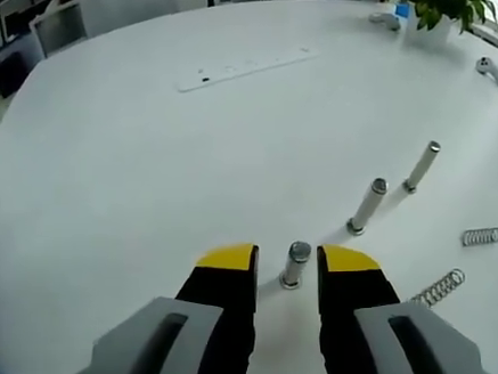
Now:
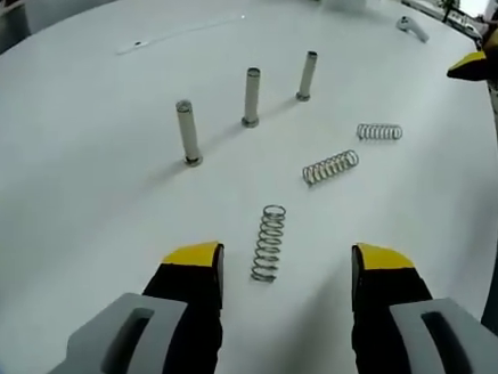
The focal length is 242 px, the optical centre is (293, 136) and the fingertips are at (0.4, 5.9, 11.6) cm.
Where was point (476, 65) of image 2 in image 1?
out of view
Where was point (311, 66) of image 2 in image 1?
[430, 159]
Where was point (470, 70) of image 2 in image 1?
out of view
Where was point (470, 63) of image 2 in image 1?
out of view
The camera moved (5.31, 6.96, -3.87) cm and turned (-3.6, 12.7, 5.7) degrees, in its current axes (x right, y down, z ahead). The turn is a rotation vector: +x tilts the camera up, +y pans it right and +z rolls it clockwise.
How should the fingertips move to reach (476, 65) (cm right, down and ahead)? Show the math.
In image 1: out of view, so can't triangulate
Depth by eye ~ 18.2 cm
Right of the camera ~ 18.4 cm
Down from the camera ~ -7.1 cm
From the fingertips = (right, down, depth) - fingertips = (18.4, -7.1, 18.2) - (0.4, 5.9, 11.6) = (18.0, -13.0, 6.6) cm
Between the fingers? no
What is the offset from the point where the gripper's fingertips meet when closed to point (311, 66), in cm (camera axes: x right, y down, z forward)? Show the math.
In image 1: (430, 159)
Lens distortion: large, but it mostly cancels out here
Without the rotation = (430, 159) rotated by (3.6, -12.7, -5.7) degrees = (367, 132)
Disparity in y = 132 - 66 = 66 px
Pixels from centre = 132 - 136 = -4 px
Depth = (focal length * move down - pixels from centre * move ahead) / disparity = (242 * 6.96 - (-4) * (-3.87)) / 66 = (1684.32 - 15.48) / 66 = 1668.84 / 66 = 25.3 cm
Right of the camera ~ 2.0 cm
Down from the camera ~ -7.5 cm
From the fingertips = (right, down, depth) - fingertips = (2.0, -7.5, 25.3) - (0.4, 5.9, 11.6) = (1.6, -13.4, 13.7) cm
Between the fingers? no
